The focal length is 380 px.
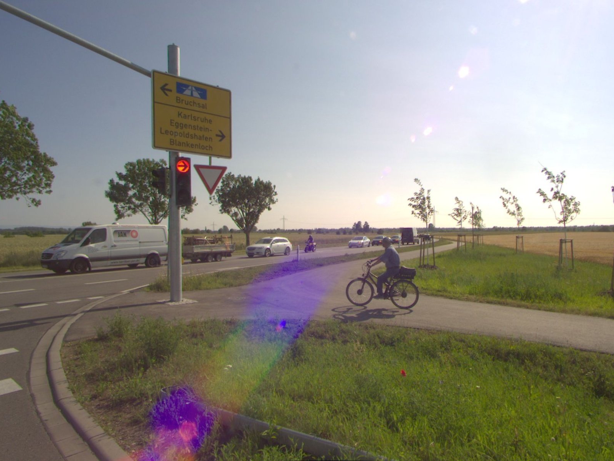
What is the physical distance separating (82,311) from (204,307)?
7.92 feet

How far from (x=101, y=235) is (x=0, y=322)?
44.2ft

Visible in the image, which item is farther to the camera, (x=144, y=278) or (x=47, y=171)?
(x=47, y=171)

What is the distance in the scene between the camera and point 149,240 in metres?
21.0

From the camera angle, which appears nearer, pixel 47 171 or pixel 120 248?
pixel 120 248

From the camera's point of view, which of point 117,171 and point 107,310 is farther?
point 117,171

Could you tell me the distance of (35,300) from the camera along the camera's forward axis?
975 cm

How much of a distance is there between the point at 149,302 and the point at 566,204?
2125cm

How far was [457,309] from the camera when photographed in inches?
362

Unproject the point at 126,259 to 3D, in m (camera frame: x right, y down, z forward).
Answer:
(-9.21, 1.44, 19.85)

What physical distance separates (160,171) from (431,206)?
28.5 m

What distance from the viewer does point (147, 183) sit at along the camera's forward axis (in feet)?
133

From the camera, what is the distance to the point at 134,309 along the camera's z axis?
8.41 m

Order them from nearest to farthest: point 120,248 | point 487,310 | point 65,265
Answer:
point 487,310 → point 65,265 → point 120,248

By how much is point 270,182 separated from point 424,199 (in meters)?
32.1

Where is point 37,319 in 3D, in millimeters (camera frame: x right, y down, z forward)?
(-5054, 1620, 7396)

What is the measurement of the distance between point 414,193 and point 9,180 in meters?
27.1

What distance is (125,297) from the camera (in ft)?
32.6

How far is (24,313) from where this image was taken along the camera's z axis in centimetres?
802

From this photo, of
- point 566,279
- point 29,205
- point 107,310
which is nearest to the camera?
point 107,310

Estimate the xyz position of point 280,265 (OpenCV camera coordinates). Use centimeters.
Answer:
(-140, 181, 2042)

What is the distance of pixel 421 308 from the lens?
9325mm

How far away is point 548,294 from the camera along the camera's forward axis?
413 inches
